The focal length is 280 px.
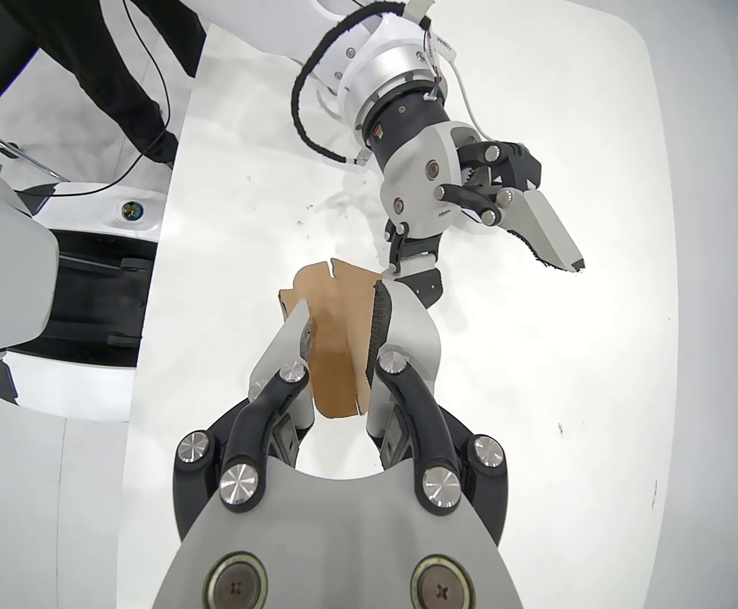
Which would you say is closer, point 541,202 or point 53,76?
point 541,202

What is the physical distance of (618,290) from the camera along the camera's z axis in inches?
11.50

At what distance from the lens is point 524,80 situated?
0.319m

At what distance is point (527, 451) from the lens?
0.914 feet

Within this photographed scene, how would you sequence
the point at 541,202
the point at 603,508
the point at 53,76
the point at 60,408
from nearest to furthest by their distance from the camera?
the point at 541,202, the point at 603,508, the point at 60,408, the point at 53,76

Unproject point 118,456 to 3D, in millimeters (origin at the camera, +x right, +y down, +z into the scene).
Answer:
(-773, 510, 916)

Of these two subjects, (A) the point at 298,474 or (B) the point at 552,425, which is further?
(B) the point at 552,425

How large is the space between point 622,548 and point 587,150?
17.84 inches

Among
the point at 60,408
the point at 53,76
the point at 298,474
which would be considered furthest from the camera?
the point at 53,76

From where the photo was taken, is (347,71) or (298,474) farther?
(347,71)

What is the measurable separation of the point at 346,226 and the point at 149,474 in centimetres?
32.0

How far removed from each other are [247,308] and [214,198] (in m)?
0.129

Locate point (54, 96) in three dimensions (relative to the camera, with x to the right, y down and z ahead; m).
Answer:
(-1.180, -0.837, 1.011)

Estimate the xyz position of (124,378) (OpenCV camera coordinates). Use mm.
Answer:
(-467, 155, 575)

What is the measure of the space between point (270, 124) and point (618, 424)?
51.1 centimetres

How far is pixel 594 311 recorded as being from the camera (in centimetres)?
29.1

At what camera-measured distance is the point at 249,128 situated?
31.2cm

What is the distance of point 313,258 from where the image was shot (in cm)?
29.7

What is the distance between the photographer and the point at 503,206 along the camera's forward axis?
142 millimetres

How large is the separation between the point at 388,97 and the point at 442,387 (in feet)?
0.843

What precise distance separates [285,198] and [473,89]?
26.6cm

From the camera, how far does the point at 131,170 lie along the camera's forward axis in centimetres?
96.2

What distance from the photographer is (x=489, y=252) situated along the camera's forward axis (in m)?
0.298
